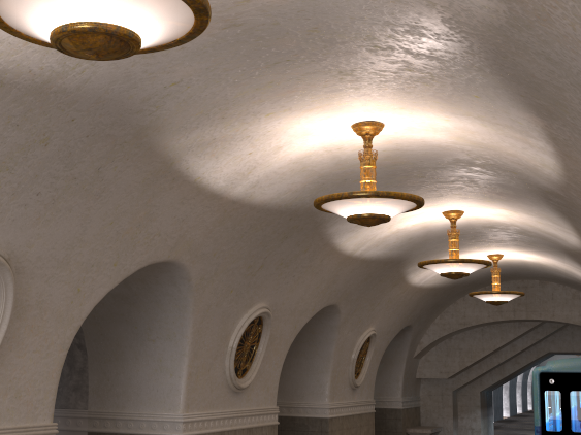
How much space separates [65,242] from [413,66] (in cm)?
323

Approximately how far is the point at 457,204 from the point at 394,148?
10.8 feet

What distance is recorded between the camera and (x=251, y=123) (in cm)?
801

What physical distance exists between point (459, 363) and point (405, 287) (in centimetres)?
604

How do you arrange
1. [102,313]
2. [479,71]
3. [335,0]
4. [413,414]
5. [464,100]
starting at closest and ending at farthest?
[335,0]
[479,71]
[464,100]
[102,313]
[413,414]

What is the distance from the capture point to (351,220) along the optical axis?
27.6 ft

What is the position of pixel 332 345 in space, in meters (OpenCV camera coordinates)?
(0.74, 2.26, 16.22)

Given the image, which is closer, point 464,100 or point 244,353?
point 464,100

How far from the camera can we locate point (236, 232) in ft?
33.6

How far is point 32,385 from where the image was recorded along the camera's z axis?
7.86m

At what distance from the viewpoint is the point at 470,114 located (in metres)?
7.73

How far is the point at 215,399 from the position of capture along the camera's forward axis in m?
11.6

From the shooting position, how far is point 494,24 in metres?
5.13

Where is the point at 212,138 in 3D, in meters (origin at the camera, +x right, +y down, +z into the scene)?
(-0.69, -0.69, 8.00)

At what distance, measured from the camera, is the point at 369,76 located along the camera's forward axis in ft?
23.6

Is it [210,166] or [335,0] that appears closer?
[335,0]

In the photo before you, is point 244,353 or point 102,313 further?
point 244,353

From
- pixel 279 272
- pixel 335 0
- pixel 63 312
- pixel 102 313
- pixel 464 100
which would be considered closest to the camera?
pixel 335 0

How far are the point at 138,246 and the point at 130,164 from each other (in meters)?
1.35

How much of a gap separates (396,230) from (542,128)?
22.1ft

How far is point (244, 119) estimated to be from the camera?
787cm

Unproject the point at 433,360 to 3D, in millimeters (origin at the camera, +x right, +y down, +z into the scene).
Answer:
(3566, 3573, 23239)

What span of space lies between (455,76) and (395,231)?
23.6ft
